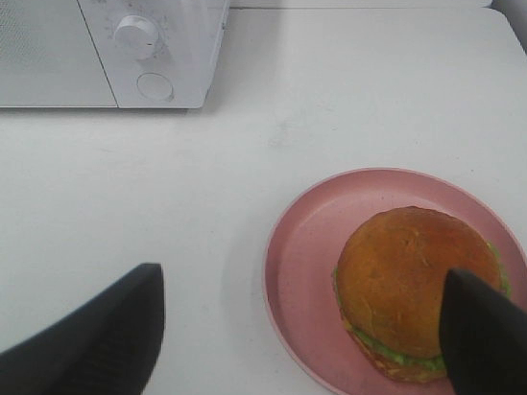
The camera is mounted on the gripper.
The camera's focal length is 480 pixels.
1. From the wrist camera view, is the burger on the gripper's left side?
no
2. Is the pink plate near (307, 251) at a distance of less than 20 cm from the tips of the gripper fingers?
no
3. Along the direction of approach, how far does the burger lie ahead of the tips? In cm, please.
approx. 14.1 cm
